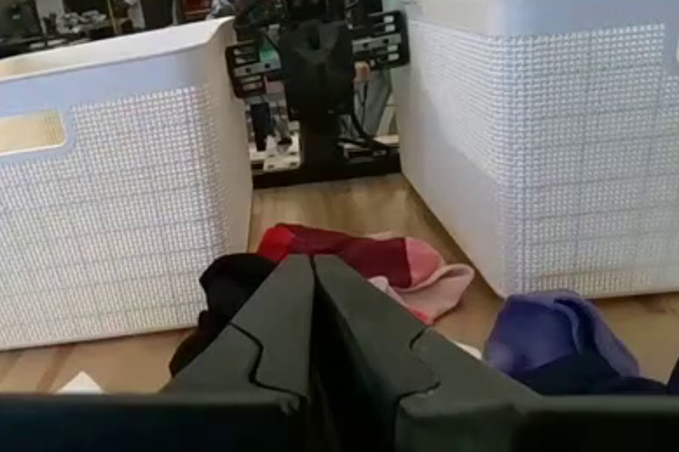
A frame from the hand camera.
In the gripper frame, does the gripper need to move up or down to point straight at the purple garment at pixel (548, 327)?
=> Down.
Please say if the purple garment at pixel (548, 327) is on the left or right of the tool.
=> Right.
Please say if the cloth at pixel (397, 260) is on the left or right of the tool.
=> Right.
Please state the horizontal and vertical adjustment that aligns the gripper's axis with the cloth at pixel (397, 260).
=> 94 millimeters to the right, 154 millimeters down.
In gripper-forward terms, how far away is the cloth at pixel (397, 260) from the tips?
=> About 303 millimeters.
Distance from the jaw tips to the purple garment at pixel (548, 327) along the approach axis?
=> About 182 millimeters.
